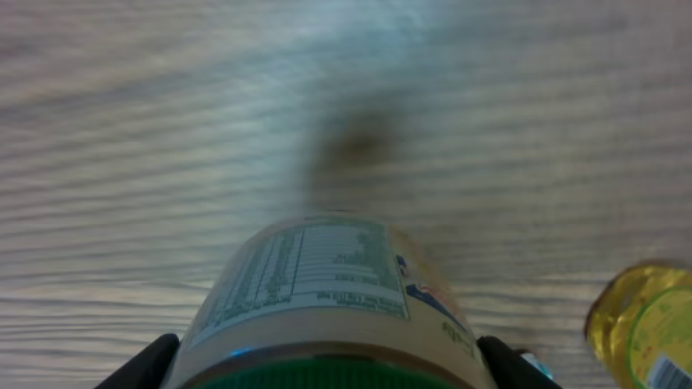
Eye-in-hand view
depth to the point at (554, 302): 212 mm
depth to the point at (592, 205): 201 mm
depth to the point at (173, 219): 206 mm
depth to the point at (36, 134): 199 mm
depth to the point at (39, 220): 207 mm
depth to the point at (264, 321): 68 mm
